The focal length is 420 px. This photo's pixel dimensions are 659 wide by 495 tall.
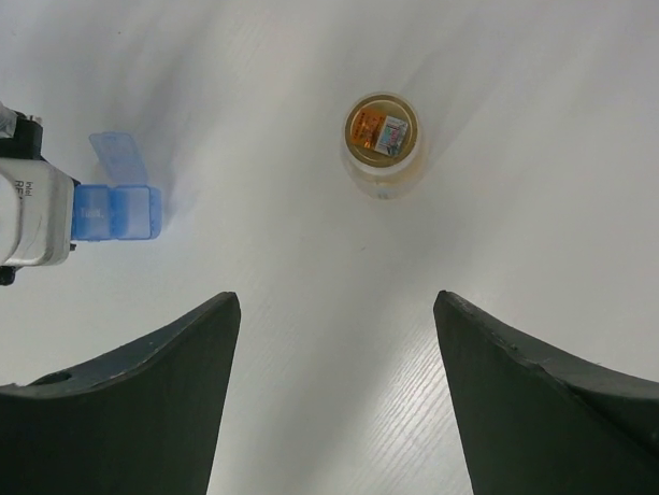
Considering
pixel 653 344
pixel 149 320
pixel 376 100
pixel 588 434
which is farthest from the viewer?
pixel 149 320

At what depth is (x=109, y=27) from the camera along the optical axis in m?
0.336

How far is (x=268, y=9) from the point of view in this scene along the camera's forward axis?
0.314 m

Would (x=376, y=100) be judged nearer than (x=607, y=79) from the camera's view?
Yes

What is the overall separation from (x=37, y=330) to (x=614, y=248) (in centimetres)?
44.4

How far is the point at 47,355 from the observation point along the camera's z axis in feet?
1.140

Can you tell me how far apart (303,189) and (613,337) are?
236 millimetres

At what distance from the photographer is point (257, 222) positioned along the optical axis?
316 mm

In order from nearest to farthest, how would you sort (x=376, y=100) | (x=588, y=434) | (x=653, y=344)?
(x=588, y=434) < (x=376, y=100) < (x=653, y=344)

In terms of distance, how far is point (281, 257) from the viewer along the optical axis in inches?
12.34

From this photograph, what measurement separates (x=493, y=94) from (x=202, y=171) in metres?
0.219

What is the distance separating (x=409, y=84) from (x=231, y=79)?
0.132 metres

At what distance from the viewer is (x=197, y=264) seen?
325 millimetres

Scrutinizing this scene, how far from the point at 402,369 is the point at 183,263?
0.184 m

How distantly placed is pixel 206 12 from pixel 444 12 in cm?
17.7

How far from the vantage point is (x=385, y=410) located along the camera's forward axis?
30.1cm

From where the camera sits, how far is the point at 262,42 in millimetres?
315

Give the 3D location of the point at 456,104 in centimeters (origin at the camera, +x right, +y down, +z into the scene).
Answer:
(8.8, -9.9, 29.1)

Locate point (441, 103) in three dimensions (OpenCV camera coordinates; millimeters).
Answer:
(78, -100, 293)

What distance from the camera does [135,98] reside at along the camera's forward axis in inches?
13.09

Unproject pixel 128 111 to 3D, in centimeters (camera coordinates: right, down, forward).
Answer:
(-15.8, -10.7, 33.4)

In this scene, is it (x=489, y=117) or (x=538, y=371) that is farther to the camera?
(x=489, y=117)

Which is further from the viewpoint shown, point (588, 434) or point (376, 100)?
point (376, 100)
